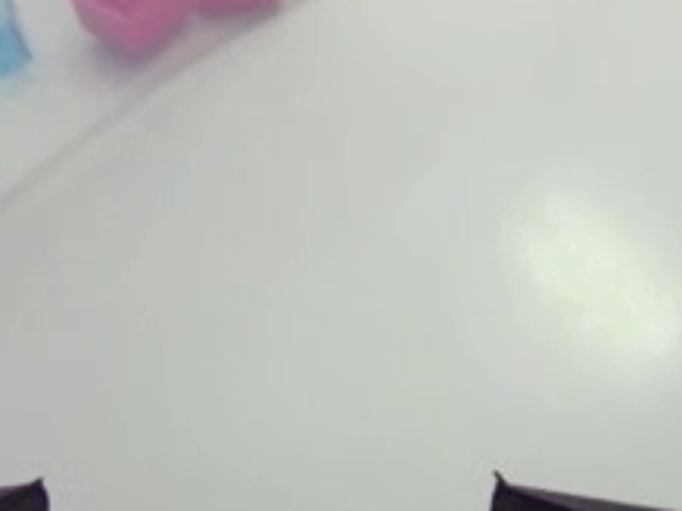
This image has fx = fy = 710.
camera range gap the surface at 618,372 over the surface at 10,7 (cm)	3
the surface at 627,303 observed depth (cm)	20
distance from camera to the surface at 119,191 (cm)	22
camera range to the surface at 449,182 (cm)	22
camera-to-surface at 540,291 distance (cm)	20
estimated 3D distance, the surface at 627,303 to the surface at 119,191 (cm)	16
